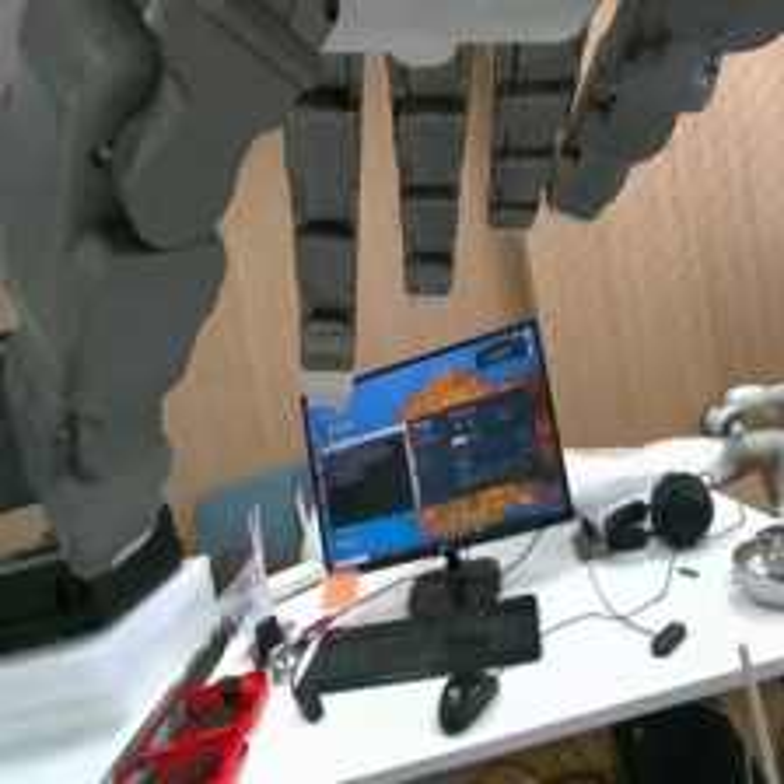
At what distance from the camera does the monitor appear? 105.1 centimeters
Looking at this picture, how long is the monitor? 54.0 centimeters
